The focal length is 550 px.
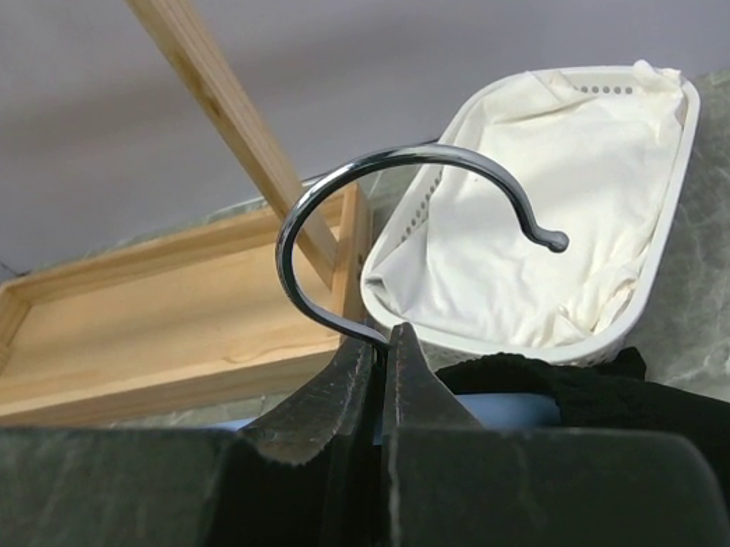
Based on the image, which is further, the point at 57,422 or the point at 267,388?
the point at 57,422

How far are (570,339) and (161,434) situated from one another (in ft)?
1.31

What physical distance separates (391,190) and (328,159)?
14.0cm

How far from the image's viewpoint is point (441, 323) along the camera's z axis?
456mm

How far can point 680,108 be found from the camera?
46.7cm

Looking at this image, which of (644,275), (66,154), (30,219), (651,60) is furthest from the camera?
(30,219)

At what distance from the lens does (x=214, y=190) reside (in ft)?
2.72

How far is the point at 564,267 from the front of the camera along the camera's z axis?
44.5 cm

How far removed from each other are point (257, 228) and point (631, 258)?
0.45 m

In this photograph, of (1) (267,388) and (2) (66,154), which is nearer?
(1) (267,388)

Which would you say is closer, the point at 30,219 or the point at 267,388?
the point at 267,388

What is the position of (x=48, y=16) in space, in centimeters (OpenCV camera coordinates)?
(-36.2, -29.5, 64.5)

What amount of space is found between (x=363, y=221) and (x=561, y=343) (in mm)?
306

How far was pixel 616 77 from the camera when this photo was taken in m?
0.55

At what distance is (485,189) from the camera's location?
54.1 cm

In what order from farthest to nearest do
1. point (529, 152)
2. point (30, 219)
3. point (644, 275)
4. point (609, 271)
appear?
point (30, 219) → point (529, 152) → point (609, 271) → point (644, 275)

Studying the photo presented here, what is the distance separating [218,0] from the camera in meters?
0.63

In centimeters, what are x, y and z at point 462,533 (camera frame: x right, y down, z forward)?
(0.5, 1.4, 3.0)

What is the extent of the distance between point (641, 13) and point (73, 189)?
31.46 inches

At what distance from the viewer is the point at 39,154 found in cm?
79.0

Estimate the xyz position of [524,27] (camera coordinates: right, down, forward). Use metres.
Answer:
(0.187, -0.289, 0.625)

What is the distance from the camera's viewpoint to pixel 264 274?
68.5 centimetres

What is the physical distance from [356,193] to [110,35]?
1.131 ft
